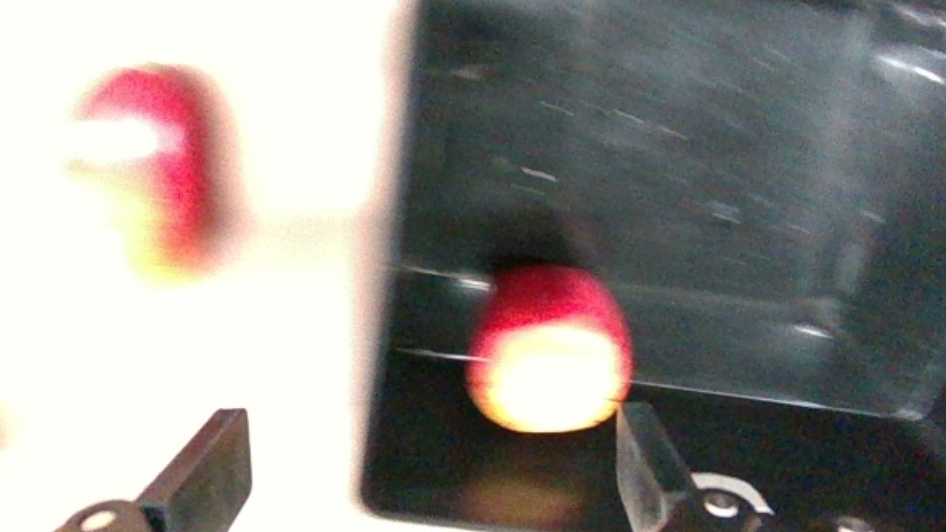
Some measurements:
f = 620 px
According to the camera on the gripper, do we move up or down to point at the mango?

It has to go up to point at the mango.

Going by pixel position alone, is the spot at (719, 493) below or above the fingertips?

The spot at (719, 493) appears below the fingertips in the photo.

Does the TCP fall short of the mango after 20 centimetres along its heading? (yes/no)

No.

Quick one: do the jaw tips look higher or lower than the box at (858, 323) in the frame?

In the frame, the jaw tips appear lower than the box at (858, 323).

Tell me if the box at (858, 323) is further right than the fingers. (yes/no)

Yes.

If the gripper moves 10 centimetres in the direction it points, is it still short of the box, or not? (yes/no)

Yes.

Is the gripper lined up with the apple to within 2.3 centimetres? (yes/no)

No.

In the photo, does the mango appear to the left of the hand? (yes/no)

Yes.

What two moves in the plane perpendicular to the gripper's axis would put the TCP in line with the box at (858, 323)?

Aligning the claw with the box at (858, 323) in gripper coordinates takes 21.8 centimetres right and 2.9 centimetres down.

